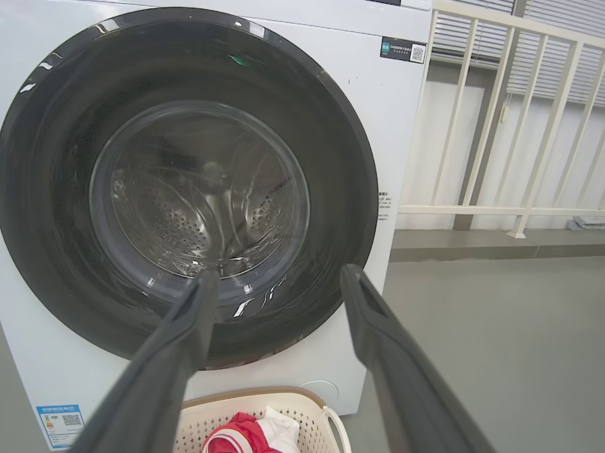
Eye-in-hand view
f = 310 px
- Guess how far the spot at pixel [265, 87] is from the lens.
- 0.396 m
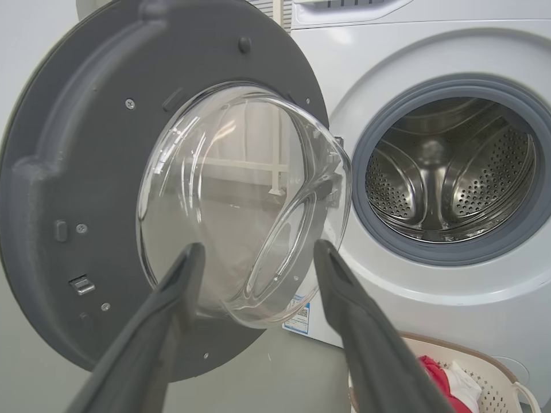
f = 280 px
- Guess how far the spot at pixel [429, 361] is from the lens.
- 0.563 m
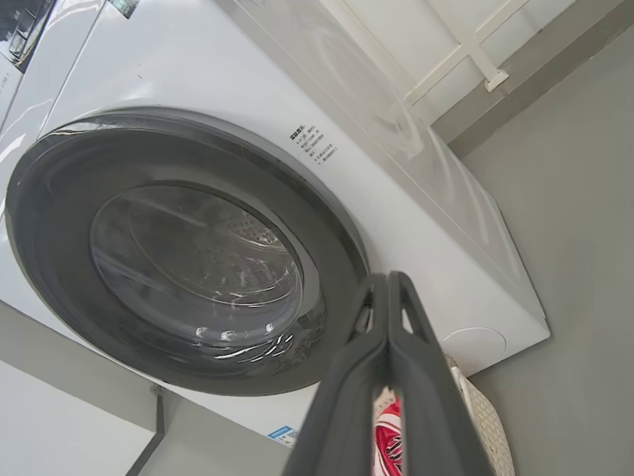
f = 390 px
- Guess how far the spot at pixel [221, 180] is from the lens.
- 0.430 m
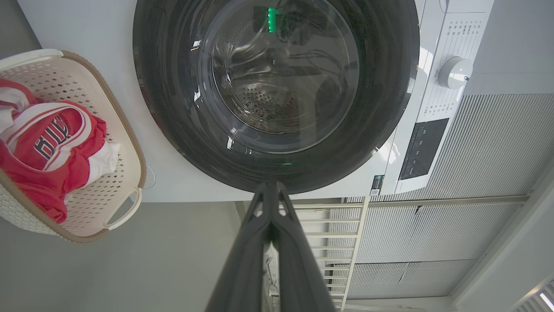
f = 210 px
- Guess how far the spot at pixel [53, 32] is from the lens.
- 0.383 m
